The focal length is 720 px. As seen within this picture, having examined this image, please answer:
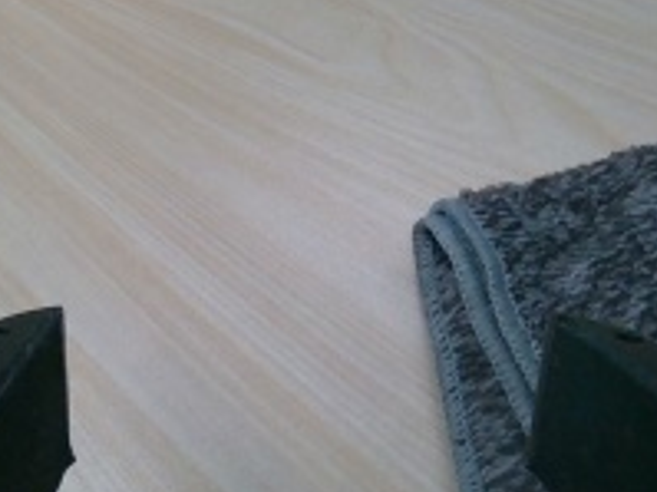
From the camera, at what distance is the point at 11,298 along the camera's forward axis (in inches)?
7.77

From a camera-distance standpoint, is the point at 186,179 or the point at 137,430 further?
the point at 186,179

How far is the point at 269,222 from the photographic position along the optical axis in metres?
0.20

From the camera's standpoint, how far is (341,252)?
0.20m

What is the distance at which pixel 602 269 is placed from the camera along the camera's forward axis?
6.29 inches

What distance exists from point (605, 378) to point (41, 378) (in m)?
0.07

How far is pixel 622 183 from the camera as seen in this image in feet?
0.57

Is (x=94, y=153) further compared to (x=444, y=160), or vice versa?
(x=94, y=153)

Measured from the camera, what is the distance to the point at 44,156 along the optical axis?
23.5 centimetres

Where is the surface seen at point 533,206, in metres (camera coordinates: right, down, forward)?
(0.047, -0.009, 0.176)

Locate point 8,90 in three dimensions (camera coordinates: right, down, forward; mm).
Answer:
(-121, -59, 262)

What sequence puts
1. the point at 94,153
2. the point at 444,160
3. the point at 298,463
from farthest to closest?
the point at 94,153 → the point at 444,160 → the point at 298,463

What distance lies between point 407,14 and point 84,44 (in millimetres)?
122

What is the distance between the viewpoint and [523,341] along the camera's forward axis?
15.2cm

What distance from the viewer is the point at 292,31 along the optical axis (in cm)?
26.1

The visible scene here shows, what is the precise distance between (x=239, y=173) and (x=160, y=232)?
3.1 centimetres

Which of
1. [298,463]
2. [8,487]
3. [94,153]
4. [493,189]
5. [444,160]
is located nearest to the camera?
[8,487]

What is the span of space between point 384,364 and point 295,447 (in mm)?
29

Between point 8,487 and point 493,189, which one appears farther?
point 493,189

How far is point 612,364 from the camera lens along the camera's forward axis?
0.285 ft

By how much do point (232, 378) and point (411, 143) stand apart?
9.0cm

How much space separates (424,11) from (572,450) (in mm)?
195

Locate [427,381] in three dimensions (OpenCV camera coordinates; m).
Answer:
(0.022, 0.031, 0.168)
